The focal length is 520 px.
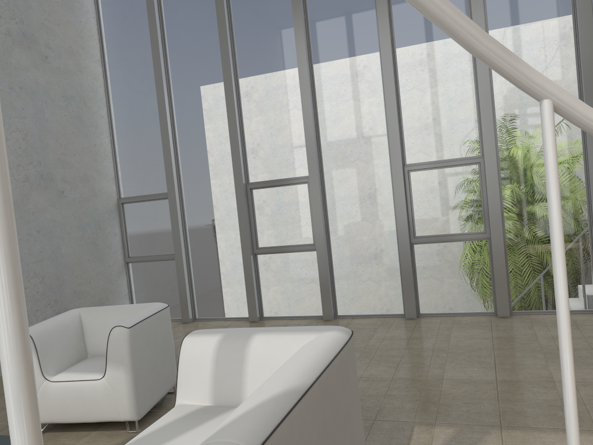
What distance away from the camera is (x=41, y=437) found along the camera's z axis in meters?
0.30

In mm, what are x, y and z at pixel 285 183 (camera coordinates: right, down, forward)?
(-129, -449, 5892)

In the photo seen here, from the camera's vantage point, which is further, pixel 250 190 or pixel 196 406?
pixel 250 190

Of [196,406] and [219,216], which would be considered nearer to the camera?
[196,406]

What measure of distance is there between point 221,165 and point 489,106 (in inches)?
120

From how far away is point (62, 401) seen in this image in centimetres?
333

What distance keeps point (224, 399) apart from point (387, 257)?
10.8 ft

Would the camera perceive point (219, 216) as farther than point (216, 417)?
Yes

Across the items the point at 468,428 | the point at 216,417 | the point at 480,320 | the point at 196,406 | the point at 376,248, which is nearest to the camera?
the point at 216,417

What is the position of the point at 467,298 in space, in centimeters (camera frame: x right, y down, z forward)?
(177, 79, 536)

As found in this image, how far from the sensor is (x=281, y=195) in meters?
5.95

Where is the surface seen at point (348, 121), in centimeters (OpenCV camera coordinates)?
(57, -110, 563)

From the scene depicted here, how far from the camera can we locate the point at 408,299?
545cm

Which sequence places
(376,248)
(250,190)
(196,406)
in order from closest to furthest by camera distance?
(196,406), (376,248), (250,190)

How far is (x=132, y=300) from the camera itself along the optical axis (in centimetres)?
675

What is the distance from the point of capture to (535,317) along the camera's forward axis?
16.4 ft

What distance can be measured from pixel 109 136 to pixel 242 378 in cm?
491

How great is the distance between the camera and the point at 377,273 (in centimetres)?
565

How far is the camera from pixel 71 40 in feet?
20.0

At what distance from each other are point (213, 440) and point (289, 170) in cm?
457

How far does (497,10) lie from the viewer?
16.6ft

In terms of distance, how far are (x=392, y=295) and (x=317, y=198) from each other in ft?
4.37

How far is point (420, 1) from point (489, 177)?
15.9 feet
